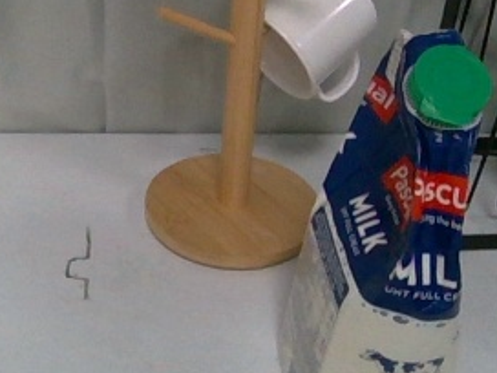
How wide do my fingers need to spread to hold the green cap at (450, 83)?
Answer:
It's about 2.9 centimetres across.
